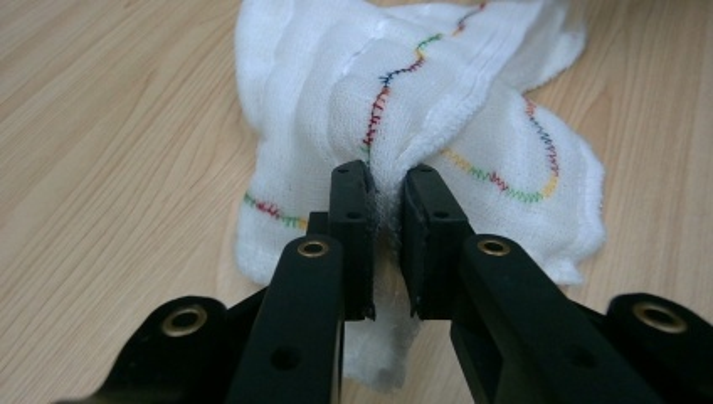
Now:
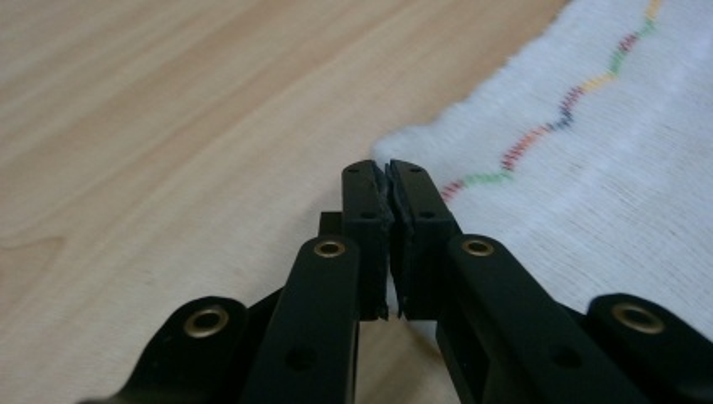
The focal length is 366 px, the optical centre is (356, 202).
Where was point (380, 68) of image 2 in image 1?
[104, 61]
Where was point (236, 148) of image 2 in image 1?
[4, 133]
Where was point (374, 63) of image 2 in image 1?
[100, 60]
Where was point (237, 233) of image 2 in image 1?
[5, 177]
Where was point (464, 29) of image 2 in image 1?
[162, 24]
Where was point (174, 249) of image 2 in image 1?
out of view
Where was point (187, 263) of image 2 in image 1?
out of view
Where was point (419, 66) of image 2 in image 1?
[130, 53]
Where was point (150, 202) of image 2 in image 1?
out of view
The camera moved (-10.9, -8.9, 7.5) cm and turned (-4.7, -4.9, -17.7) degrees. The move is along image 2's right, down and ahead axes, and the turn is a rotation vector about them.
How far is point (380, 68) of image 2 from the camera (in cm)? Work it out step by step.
Match in image 1: (104, 61)
Lens distortion: small
With the camera's turn undone = (104, 61) rotated by (4.7, 4.9, 17.7) degrees = (195, -32)
Shift in x = 195 - 380 = -185 px
Pixels from centre = 195 - 356 = -161 px
Depth = (focal length * move right - pixels from centre * move ahead) / shift = (366 * (-10.9) - (-161) * 7.5) / (-185) = (-3989.4 - (-1207.5)) / (-185) = -2781.9 / (-185) = 15.0 cm
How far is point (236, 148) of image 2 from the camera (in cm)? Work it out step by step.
Match in image 1: (4, 133)
Lens distortion: small
With the camera's turn undone = (4, 133) rotated by (4.7, 4.9, 17.7) degrees = (90, 12)
Shift in x = 90 - 236 = -146 px
Pixels from centre = 90 - 356 = -266 px
Depth = (focal length * move right - pixels from centre * move ahead) / shift = (366 * (-10.9) - (-266) * 7.5) / (-146) = (-3989.4 - (-1995)) / (-146) = -1994.4 / (-146) = 13.7 cm
